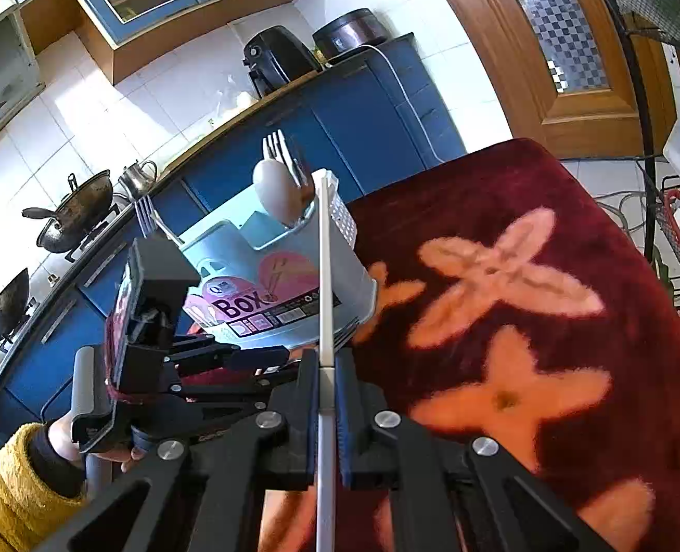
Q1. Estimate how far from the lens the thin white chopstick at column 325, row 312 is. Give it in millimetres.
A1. Approximately 142 millimetres.

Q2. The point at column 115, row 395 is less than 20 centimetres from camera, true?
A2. Yes.

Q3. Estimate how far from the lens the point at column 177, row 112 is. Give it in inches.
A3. Approximately 43.2 inches.

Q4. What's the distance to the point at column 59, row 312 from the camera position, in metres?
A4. Approximately 0.546 metres.

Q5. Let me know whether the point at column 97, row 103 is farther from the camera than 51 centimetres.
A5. Yes.

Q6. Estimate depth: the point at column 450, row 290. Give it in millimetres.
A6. Approximately 246 millimetres.

